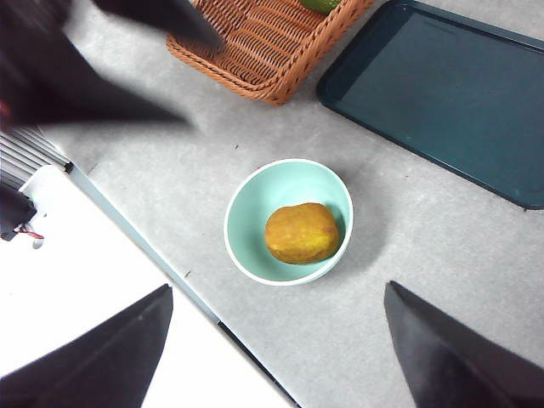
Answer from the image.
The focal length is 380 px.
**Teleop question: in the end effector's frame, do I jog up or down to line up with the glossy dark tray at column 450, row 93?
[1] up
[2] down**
[1] up

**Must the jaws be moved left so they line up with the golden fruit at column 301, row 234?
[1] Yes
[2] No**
[2] No

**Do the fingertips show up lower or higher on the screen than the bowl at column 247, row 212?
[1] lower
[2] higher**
[1] lower

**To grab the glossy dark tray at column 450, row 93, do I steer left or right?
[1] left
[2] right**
[2] right

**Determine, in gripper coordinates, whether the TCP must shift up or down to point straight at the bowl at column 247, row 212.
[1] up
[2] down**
[2] down

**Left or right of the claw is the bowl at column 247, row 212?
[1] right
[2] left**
[2] left

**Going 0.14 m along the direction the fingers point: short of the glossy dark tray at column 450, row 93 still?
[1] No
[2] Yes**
[2] Yes

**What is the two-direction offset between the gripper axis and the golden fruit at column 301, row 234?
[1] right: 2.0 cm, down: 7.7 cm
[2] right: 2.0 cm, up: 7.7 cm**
[1] right: 2.0 cm, down: 7.7 cm

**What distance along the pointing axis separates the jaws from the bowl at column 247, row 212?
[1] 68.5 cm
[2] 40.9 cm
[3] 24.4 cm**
[3] 24.4 cm

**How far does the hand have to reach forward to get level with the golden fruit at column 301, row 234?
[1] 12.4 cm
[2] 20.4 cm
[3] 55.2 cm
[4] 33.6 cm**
[2] 20.4 cm

